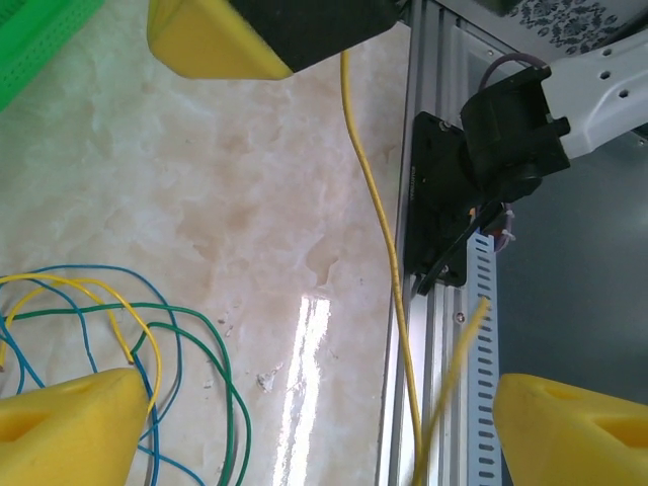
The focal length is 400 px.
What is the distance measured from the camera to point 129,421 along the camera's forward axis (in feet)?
0.288

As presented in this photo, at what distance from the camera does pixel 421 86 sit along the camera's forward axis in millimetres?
482

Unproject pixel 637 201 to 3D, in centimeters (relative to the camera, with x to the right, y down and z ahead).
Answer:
(49.7, -6.9, 61.1)

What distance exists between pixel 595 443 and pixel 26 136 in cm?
35.2

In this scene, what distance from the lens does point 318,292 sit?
1.108 ft

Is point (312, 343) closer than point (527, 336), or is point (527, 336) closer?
point (312, 343)

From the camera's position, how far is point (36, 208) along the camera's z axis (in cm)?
27.0

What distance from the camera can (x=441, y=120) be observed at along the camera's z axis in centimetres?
46.6

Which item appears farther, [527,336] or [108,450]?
[527,336]

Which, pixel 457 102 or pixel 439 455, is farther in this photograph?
pixel 457 102

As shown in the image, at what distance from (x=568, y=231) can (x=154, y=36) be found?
21.59 inches

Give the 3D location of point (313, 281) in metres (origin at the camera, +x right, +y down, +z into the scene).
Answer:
(-0.003, 0.030, 0.339)

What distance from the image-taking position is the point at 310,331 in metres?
0.324

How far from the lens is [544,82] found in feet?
0.960

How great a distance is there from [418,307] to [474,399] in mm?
99

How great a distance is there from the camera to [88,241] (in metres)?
0.277

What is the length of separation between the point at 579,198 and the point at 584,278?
0.122 metres
